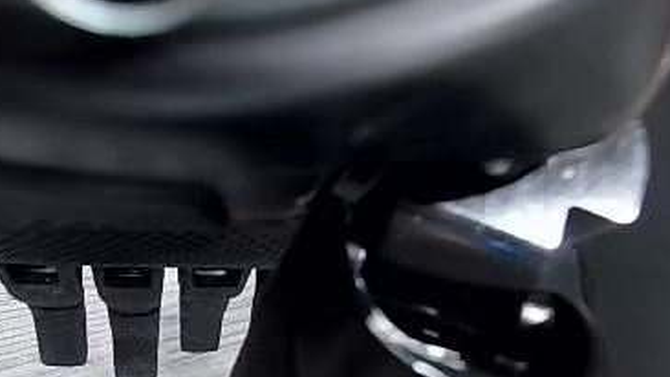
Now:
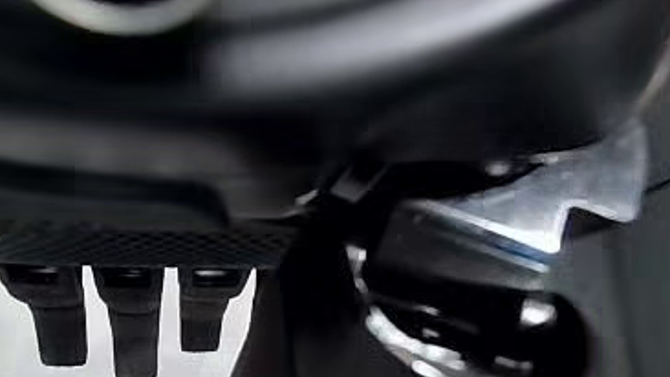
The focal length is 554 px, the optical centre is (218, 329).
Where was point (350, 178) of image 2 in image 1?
on the gripper
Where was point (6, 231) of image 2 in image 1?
on the gripper
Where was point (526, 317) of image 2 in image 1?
on the gripper
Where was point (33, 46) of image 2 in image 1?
on the gripper
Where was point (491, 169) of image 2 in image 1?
on the gripper
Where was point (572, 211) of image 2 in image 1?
on the gripper
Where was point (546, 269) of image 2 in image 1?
on the gripper
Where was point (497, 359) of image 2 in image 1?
on the gripper
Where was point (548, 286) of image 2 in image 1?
on the gripper
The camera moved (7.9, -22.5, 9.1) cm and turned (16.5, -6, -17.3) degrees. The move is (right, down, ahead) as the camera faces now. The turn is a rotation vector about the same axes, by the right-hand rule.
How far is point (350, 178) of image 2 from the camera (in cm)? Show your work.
Same point in image 1: it moves with the camera, so can't triangulate
Estimated depth ≈ 6.7 cm
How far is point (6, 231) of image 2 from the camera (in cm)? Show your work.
Same point in image 1: it moves with the camera, so can't triangulate
Estimated depth ≈ 8.2 cm
